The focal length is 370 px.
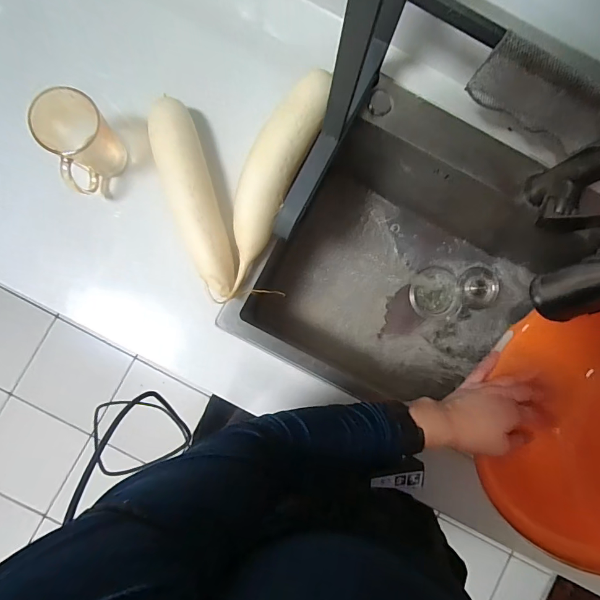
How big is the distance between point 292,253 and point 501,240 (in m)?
0.435

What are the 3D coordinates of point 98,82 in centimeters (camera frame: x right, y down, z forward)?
(-31.3, -33.8, 58.6)

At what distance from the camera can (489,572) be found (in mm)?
1265

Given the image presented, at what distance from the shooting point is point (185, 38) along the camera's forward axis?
0.613 m

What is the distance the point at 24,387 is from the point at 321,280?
125.2 centimetres

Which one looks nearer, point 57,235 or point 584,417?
point 584,417

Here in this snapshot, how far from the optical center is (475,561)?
127.9cm

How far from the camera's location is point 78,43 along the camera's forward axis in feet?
1.833

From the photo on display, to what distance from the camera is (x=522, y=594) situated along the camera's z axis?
4.188ft

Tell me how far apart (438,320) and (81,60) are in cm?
75.8

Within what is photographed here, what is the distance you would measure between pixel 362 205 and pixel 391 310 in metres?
0.221

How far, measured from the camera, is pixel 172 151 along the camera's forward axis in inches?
17.94

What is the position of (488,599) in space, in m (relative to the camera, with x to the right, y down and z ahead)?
(0.633, 1.007, 1.250)

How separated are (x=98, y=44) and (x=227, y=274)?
41.8 cm

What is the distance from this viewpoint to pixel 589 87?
0.407 m

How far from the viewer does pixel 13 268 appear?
54.3 cm

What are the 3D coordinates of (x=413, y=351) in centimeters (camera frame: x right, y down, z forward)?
(22.7, 10.4, 74.7)

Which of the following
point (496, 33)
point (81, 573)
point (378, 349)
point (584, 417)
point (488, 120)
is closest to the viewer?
point (81, 573)

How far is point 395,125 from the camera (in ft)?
1.861

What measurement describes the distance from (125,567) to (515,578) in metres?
1.617

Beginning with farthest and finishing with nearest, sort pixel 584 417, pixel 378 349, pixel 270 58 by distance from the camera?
pixel 378 349 → pixel 270 58 → pixel 584 417

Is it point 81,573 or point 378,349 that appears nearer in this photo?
point 81,573

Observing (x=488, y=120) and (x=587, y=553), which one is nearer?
(x=587, y=553)
